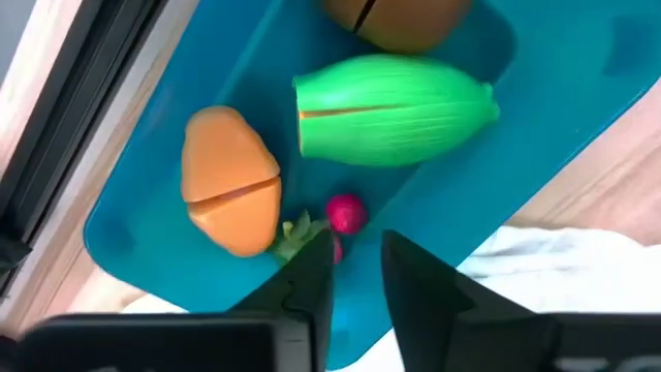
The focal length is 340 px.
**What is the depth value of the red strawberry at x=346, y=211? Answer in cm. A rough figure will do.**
18 centimetres

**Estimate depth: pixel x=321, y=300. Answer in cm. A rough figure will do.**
7 centimetres

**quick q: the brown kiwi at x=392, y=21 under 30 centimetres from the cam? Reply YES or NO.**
YES

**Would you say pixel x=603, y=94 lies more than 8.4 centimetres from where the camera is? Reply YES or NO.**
YES

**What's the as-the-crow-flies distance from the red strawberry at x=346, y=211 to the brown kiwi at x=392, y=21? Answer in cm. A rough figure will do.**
10 centimetres

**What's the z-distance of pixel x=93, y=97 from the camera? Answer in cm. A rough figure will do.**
16 centimetres

